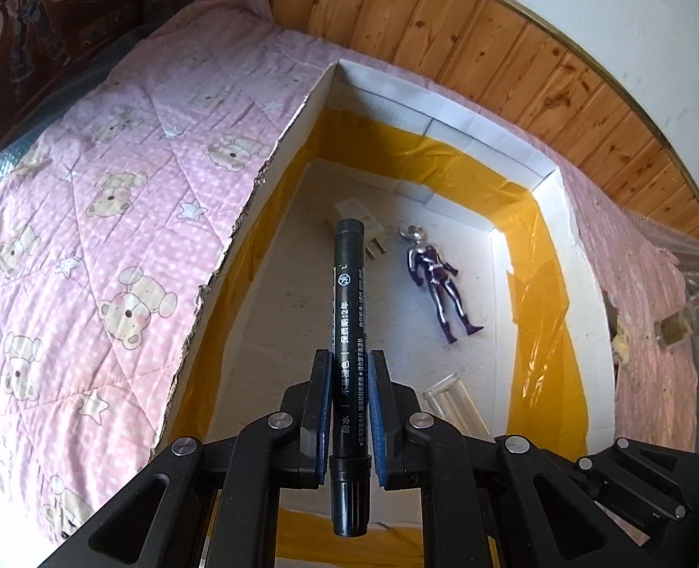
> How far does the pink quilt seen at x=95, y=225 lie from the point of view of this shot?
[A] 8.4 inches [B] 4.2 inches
[A]
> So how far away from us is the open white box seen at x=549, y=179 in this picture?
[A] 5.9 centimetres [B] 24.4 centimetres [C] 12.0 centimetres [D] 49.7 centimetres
[B]
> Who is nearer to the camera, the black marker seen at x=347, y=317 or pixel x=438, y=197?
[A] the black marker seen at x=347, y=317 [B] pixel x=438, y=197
[A]
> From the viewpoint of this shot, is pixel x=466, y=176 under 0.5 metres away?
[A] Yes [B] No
[A]
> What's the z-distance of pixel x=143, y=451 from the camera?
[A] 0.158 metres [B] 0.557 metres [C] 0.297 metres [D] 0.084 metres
[A]
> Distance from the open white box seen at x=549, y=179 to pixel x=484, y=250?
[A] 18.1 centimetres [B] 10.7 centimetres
[B]
